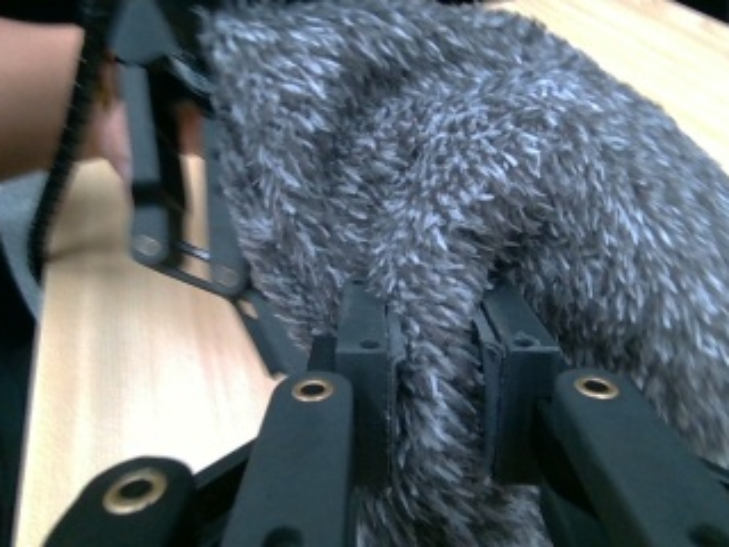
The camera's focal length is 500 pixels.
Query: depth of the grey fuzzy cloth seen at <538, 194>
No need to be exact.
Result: 0.09 m
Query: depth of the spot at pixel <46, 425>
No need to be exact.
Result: 0.24 m
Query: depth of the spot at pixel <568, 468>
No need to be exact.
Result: 0.06 m
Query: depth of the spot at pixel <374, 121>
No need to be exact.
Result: 0.11 m
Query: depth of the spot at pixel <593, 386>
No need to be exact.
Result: 0.07 m
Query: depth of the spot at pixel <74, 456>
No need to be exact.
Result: 0.22 m
